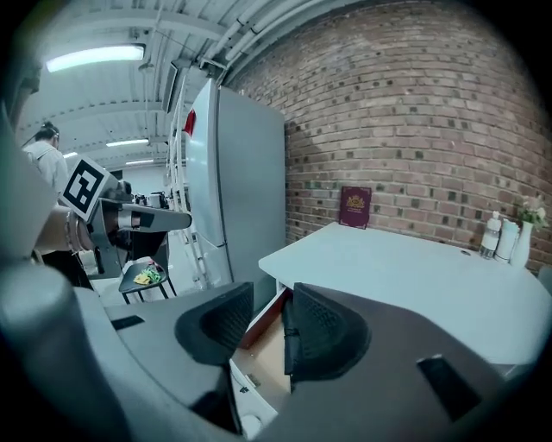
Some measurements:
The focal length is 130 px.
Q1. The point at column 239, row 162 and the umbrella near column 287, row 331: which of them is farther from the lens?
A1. the point at column 239, row 162

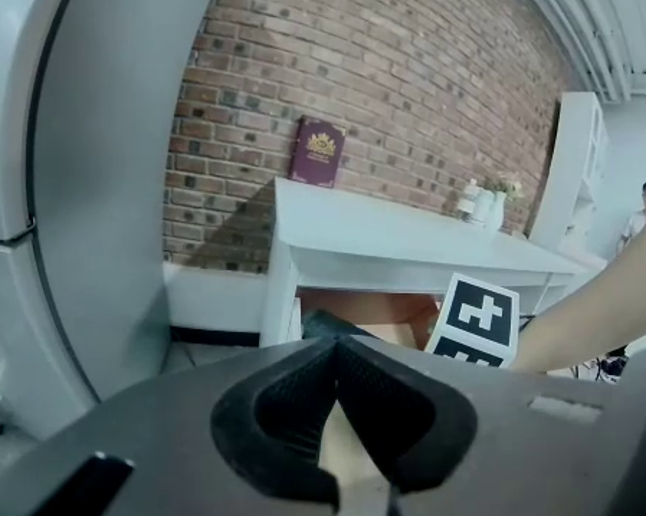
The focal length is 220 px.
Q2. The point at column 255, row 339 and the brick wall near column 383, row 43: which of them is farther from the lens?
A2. the point at column 255, row 339

